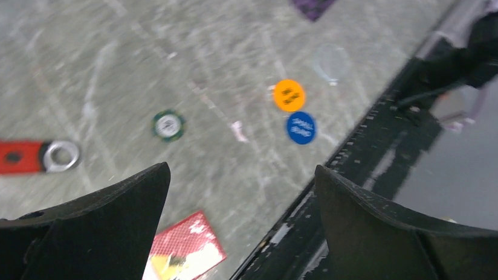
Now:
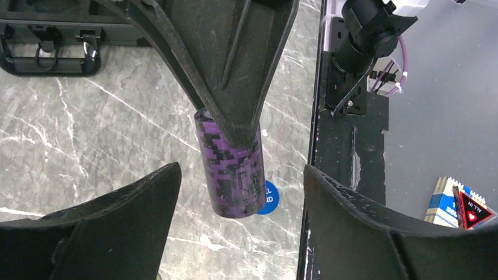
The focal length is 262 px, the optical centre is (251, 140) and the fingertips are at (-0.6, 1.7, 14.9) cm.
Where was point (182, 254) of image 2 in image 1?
[212, 124]
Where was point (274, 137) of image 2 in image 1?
[338, 91]
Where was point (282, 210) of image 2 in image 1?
[310, 149]
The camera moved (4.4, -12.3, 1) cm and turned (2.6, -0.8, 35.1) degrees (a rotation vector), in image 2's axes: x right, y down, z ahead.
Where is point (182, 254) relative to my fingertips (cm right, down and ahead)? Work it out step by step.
In image 1: (212, 124)
Lens distortion: small
Corrected for the turn = (212, 124) rotated by (-2.6, 0.8, -35.1) degrees = (217, 159)
Disparity in y = 159 - 254 = -95 px
Pixels from centre = 159 - 140 = 19 px
Depth = (focal length × move down - pixels from centre × move ahead) / disparity = (262 × (-12.3) - 19 × 1) / (-95) = (-3222.6 - 19) / (-95) = -3241.6 / (-95) = 34.1 cm
Right of the camera ≈ -9.0 cm
Down from the camera ≈ 15.1 cm
From the fingertips = (right, down, depth) - fingertips = (-9.0, 15.1, 34.1) - (-0.6, 1.7, 14.9) = (-8.4, 13.4, 19.2) cm
If I closed now, would that point be between the fingertips? no
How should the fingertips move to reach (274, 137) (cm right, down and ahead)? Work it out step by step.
In image 1: (338, 91)
Lens distortion: small
Corrected for the turn = (338, 91) rotated by (-2.6, 0.8, -35.1) degrees = (301, 61)
Disparity in y = 61 - 137 = -76 px
Pixels from centre = 61 - 140 = -79 px
Depth = (focal length × move down - pixels from centre × move ahead) / disparity = (262 × (-12.3) - (-79) × 1) / (-76) = (-3222.6 - (-79)) / (-76) = -3143.6 / (-76) = 41.4 cm
Right of the camera = (x - centre x) × depth / focal length = (274 - 251) × 41.4 / 262 = 3.6 cm
Down from the camera = (y - centre y) × depth / focal length = (137 - 140) × 41.4 / 262 = -0.5 cm
From the fingertips = (right, down, depth) - fingertips = (3.6, -0.5, 41.4) - (-0.6, 1.7, 14.9) = (4.2, -2.2, 26.5) cm
If I closed now, would that point be between the fingertips? no
